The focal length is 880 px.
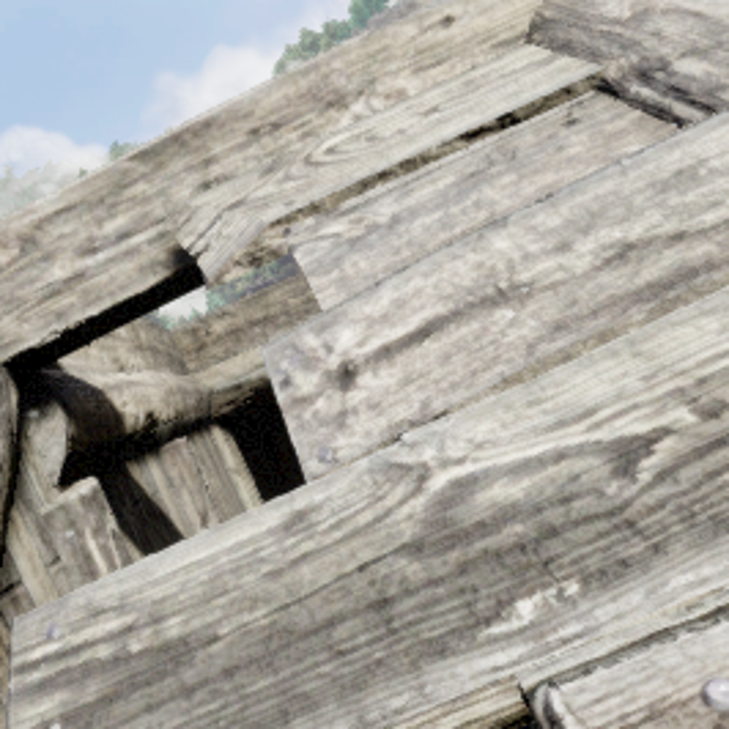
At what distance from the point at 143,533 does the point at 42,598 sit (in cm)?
161

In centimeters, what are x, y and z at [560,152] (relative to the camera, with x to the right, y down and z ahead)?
(48, -50, 237)

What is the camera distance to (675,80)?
2.32 metres

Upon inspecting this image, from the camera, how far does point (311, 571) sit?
4.46ft

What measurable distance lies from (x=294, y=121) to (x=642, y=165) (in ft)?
4.57

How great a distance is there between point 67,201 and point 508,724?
250 centimetres

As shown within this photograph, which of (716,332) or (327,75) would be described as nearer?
(716,332)

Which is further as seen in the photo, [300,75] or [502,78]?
[300,75]

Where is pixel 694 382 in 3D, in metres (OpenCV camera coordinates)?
(0.50, 0.04, 1.39)

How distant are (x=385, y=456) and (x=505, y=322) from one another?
1.26 ft

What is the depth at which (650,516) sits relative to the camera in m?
1.20

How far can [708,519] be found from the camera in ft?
3.81

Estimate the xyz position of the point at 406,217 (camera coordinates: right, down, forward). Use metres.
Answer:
(0.10, -0.35, 2.38)

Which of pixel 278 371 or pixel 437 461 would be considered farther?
pixel 278 371

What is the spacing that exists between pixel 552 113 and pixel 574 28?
1.26ft

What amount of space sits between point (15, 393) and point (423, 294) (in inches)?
70.5

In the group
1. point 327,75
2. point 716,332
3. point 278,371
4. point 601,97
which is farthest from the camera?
point 327,75

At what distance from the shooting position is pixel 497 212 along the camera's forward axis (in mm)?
2216

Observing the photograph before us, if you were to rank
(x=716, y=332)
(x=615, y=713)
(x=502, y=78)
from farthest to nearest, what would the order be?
(x=502, y=78), (x=716, y=332), (x=615, y=713)

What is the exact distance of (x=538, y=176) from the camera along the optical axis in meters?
2.30

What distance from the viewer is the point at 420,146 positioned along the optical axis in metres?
2.66

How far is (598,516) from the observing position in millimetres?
1235

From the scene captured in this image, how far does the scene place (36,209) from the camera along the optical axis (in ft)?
10.0
